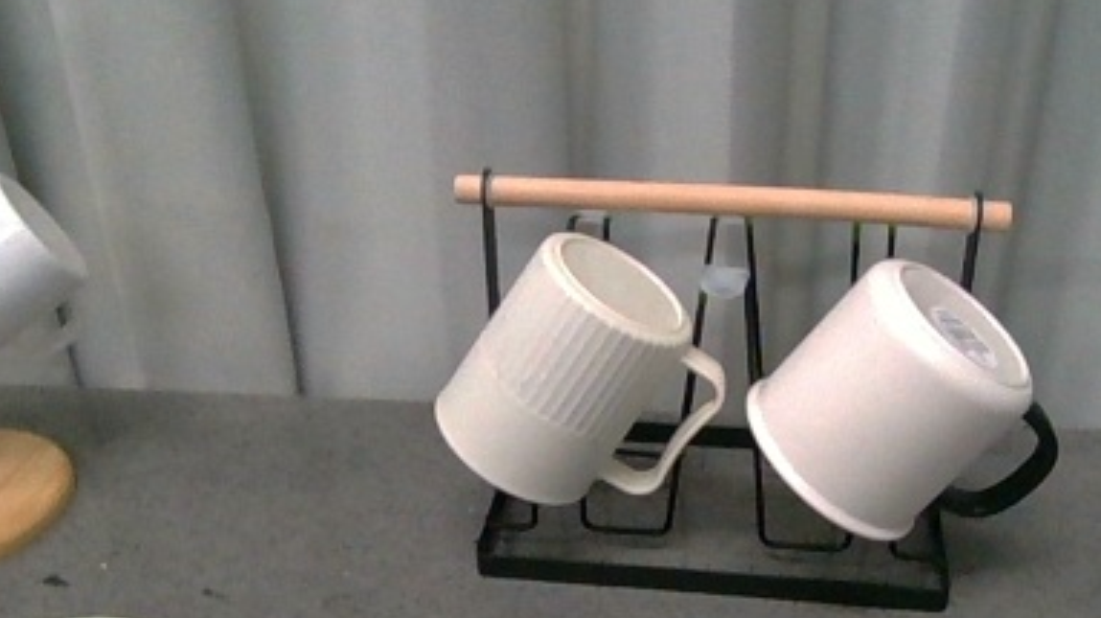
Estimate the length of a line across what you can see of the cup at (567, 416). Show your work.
True size: about 11.3 cm
Edges: (514, 493), (660, 283)
Size in the image = sqrt((660 - 514)^2 + (493 - 283)^2) = 256 px
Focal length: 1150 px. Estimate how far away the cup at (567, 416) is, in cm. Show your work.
Distance = focal length * true size / size in the image = 1150 * 11.3 / 256 = 50.8 cm
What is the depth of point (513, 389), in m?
0.486
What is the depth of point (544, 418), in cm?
48.6
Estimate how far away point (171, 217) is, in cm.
64.3
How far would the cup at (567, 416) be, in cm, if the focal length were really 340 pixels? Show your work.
Distance = focal length * true size / size in the image = 340 * 11.3 / 256 = 15.0 cm
